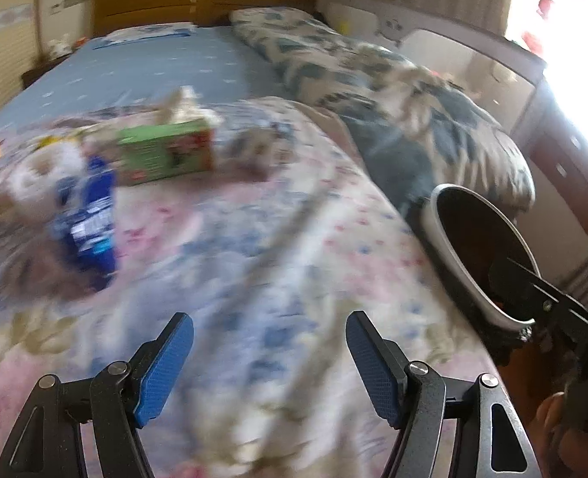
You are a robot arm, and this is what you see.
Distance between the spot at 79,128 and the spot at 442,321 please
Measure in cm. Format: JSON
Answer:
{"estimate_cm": 49.5}
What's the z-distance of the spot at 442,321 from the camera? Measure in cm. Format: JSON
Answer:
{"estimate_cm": 18.7}
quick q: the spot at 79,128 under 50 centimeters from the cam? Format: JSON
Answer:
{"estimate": true}
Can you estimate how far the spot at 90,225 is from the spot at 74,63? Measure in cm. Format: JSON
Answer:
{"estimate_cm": 148.7}
